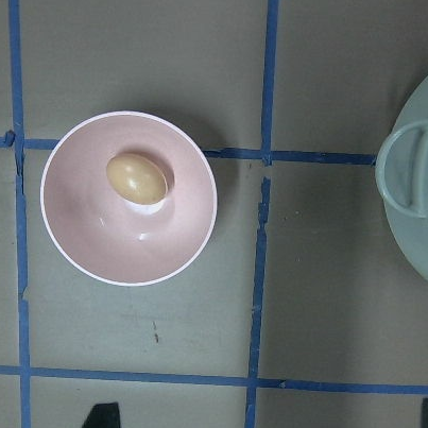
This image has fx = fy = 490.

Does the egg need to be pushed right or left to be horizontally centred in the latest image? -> right
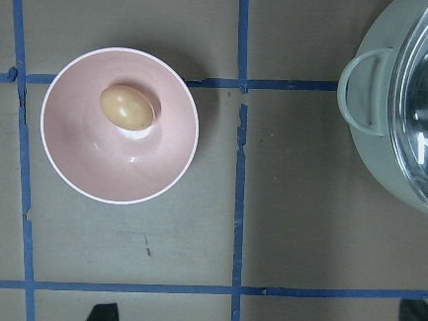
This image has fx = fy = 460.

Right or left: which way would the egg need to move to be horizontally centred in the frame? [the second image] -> right
